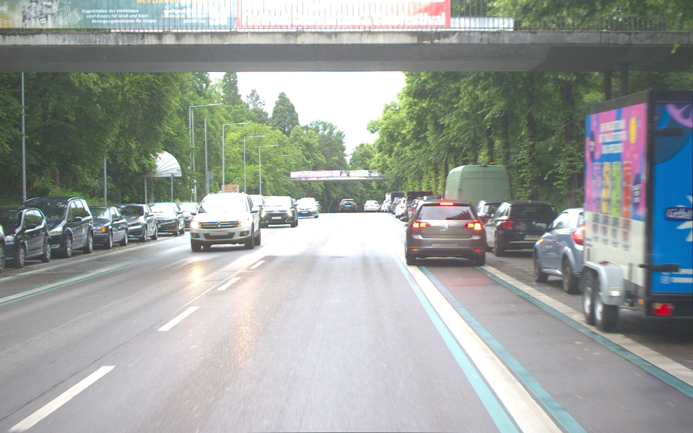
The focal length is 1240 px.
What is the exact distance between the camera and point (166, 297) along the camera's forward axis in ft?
61.0

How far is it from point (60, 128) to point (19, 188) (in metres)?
3.03

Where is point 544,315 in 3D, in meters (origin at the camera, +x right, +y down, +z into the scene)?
(2.61, 1.33, 16.10)

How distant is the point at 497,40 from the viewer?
94.4ft

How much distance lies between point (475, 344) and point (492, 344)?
20cm

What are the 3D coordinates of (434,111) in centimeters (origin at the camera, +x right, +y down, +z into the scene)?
(508, -562, 6967)

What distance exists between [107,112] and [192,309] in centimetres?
3190

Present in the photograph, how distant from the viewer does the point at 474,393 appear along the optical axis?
9.65 metres

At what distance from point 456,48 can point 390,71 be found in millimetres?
3666

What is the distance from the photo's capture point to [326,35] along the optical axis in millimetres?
28886

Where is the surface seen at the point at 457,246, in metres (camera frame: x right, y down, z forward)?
(2.42, 0.73, 26.43)

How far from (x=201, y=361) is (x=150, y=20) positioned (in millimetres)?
18840

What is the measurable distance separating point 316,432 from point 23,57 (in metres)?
23.7

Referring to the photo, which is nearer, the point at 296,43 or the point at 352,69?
the point at 296,43

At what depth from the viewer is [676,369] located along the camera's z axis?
11.0 m

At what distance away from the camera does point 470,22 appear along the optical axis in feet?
110

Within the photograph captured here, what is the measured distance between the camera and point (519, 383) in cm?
1017

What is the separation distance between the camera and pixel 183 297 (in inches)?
728

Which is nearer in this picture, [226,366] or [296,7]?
[226,366]

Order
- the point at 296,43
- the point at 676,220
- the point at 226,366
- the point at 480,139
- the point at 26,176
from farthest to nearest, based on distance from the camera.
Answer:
the point at 480,139, the point at 26,176, the point at 296,43, the point at 676,220, the point at 226,366

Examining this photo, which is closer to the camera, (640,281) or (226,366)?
(226,366)

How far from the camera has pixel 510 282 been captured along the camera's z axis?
21980 millimetres

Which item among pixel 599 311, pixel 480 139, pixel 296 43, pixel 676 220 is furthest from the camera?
pixel 480 139
